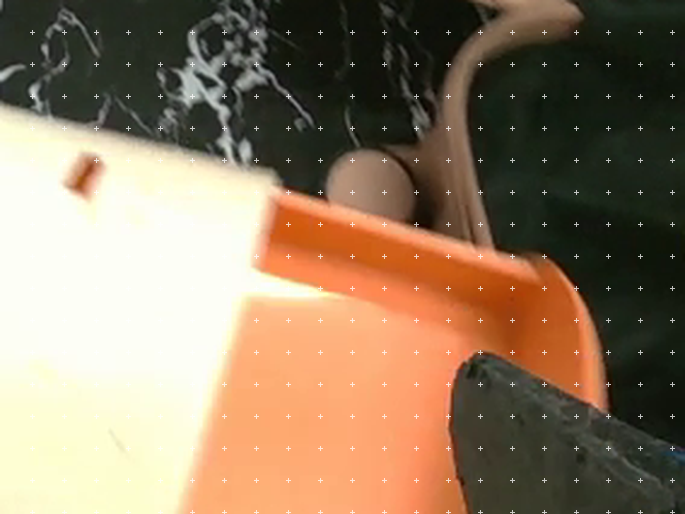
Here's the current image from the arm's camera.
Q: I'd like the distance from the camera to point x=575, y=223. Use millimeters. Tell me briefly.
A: Depth: 612 mm.
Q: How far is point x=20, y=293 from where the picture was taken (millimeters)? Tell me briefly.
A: Roughly 273 mm.
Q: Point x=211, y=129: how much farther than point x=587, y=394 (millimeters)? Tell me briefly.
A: Looks like 292 mm.
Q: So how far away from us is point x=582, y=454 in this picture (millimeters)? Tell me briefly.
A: 110 mm or so.
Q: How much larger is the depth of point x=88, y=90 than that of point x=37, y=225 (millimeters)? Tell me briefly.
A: Point x=88, y=90 sits 323 mm further back.
